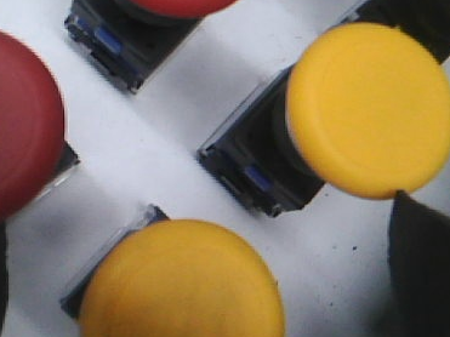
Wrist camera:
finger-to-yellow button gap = 1 cm
